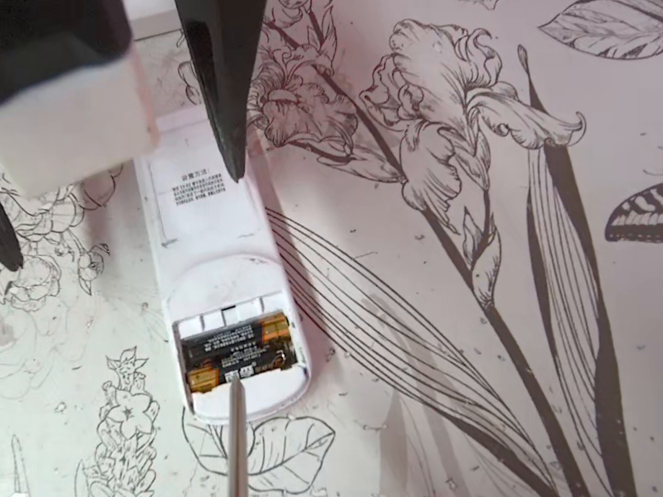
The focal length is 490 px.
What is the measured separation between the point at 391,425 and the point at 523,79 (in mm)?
185

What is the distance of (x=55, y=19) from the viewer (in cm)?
6.8

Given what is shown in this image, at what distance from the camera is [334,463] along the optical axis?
0.646 ft

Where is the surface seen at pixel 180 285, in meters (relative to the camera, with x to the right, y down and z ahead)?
(-0.066, 0.015, 0.201)

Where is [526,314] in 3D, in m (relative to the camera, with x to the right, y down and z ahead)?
(0.081, 0.028, 0.232)

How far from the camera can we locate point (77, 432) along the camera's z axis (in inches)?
7.40

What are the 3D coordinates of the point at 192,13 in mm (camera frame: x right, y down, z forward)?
(-53, -83, 182)

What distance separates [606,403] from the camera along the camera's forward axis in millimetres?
220

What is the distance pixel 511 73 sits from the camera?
0.287m

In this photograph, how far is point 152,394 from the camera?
19.9 cm

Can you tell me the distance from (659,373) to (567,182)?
0.286 feet

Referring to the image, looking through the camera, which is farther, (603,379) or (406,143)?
(406,143)

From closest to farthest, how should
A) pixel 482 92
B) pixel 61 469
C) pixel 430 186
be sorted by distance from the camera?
pixel 61 469, pixel 430 186, pixel 482 92

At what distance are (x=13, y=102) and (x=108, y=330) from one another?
0.157 metres

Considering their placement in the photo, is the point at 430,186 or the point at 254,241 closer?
the point at 254,241

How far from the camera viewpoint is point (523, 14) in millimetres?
306

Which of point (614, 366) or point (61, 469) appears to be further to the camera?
point (614, 366)

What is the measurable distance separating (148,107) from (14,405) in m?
0.172

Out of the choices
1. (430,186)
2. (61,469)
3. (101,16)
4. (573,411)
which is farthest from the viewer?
(430,186)

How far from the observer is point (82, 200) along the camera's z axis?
0.763 feet

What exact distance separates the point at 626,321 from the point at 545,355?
1.50 inches

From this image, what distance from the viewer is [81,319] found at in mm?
208

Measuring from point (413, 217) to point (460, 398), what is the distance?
0.081 m
